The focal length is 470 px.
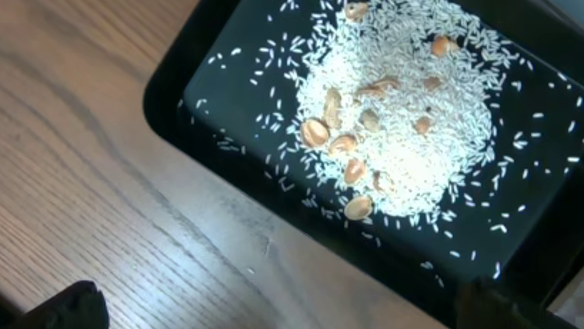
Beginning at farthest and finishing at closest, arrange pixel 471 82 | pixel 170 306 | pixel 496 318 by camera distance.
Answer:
pixel 170 306 → pixel 471 82 → pixel 496 318

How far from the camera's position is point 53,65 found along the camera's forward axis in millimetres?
325

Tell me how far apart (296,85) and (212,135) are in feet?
0.222

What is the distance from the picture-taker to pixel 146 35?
0.320 metres

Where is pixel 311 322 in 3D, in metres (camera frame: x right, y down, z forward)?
(0.014, 0.110, 0.331)

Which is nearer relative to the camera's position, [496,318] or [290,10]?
[496,318]

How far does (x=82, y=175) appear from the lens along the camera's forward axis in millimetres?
330

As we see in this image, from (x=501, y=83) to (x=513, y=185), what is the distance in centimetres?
6.8

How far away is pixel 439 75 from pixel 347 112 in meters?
0.065

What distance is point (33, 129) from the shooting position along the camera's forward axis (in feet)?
1.079

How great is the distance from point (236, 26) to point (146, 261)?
17.8cm

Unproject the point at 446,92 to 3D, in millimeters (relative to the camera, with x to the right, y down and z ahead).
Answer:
(102, -48, 310)

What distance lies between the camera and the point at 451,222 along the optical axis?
0.317 meters

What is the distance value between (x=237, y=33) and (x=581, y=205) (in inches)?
9.81

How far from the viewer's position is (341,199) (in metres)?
0.319

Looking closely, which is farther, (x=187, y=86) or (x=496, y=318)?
(x=187, y=86)

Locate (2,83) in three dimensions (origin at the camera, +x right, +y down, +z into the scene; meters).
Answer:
(-0.212, -0.059, 0.327)

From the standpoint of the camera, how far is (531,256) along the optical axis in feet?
1.016

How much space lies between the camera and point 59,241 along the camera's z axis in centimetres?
33.5

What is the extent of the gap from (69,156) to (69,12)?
0.104 metres

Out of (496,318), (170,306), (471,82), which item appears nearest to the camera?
(496,318)

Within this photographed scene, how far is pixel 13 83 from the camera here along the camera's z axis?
1.072 feet

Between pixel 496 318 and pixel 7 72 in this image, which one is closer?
pixel 496 318
